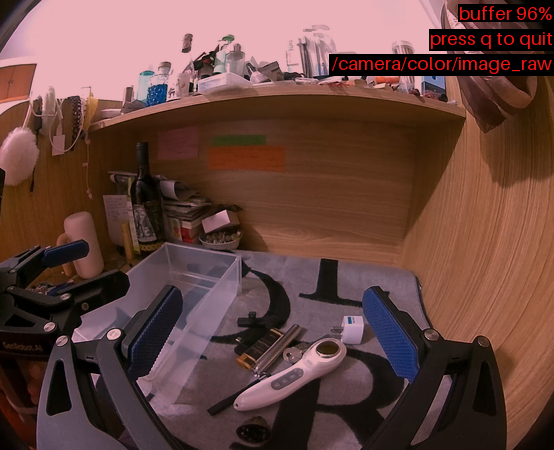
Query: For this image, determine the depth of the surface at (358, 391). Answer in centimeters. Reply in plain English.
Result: The distance from the camera to the surface at (358, 391) is 18.9cm.
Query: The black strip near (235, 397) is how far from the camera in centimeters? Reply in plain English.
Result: The distance from the camera to the black strip near (235, 397) is 18.5cm.
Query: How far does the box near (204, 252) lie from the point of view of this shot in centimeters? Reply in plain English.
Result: The distance from the camera to the box near (204, 252) is 37.2cm.
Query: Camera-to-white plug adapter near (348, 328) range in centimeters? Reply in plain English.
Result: The white plug adapter near (348, 328) lies at roughly 26.3cm from the camera.
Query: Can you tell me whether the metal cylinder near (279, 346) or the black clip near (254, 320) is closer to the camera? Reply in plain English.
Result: Depth-wise, of the metal cylinder near (279, 346) and the black clip near (254, 320), the nearer is the metal cylinder.
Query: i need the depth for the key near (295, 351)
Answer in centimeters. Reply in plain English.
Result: In this image, the depth of the key near (295, 351) is roughly 25.6cm.
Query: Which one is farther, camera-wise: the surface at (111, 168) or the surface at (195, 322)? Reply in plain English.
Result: Of the surface at (111, 168) and the surface at (195, 322), the one sitting further away is the surface at (111, 168).
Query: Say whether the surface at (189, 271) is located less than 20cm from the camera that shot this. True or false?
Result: false
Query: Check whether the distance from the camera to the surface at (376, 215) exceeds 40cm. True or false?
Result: true
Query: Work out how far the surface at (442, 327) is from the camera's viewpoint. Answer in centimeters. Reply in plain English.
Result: The surface at (442, 327) appears at a camera distance of 23.7cm.
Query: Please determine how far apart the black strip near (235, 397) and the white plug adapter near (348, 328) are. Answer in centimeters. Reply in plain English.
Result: A string stretched from the black strip near (235, 397) to the white plug adapter near (348, 328) would measure 17.3cm.
